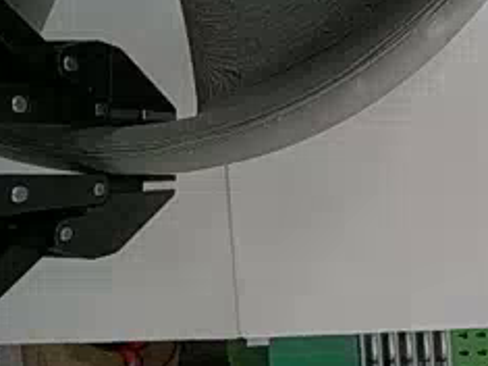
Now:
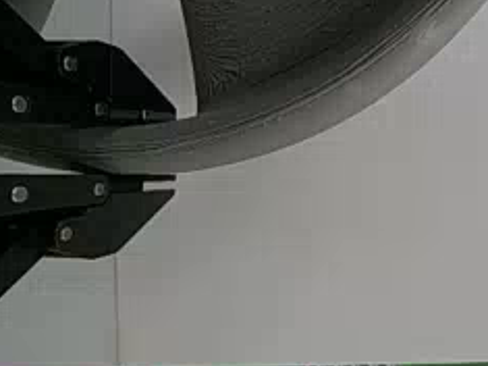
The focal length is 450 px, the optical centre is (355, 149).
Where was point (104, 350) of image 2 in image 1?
[225, 319]
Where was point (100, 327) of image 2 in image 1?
[220, 297]
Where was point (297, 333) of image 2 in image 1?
[415, 299]
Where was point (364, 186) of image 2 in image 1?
[478, 153]
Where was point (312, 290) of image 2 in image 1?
[428, 256]
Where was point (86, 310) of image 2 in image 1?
[205, 281]
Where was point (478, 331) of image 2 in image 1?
out of view
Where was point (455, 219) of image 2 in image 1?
out of view
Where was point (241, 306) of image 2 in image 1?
[358, 274]
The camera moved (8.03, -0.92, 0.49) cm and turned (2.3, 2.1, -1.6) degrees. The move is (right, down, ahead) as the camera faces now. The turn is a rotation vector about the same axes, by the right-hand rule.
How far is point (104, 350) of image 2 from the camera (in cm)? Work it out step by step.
Same point in image 1: (225, 319)
Lens distortion: small
Without the rotation = (225, 319) rotated by (-2.3, -2.1, 1.6) degrees = (200, 338)
Shift in x = 200 - 104 = 96 px
Pixels from centre = 200 - 355 = -155 px
Depth = (focal length · move right - pixels from centre · move ahead) / shift = (450 · 8.03 - (-155) · 0.49) / 96 = (3613.5 - (-75.95)) / 96 = 3689.45 / 96 = 38.4 cm
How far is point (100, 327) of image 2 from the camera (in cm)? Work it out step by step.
Same point in image 1: (220, 297)
Lens distortion: small
Without the rotation = (220, 297) rotated by (-2.3, -2.1, 1.6) degrees = (195, 315)
Shift in x = 195 - 100 = 95 px
Pixels from centre = 195 - 355 = -160 px
Depth = (focal length · move right - pixels from centre · move ahead) / shift = (450 · 8.03 - (-160) · 0.49) / 95 = (3613.5 - (-78.4)) / 95 = 3691.9 / 95 = 38.9 cm
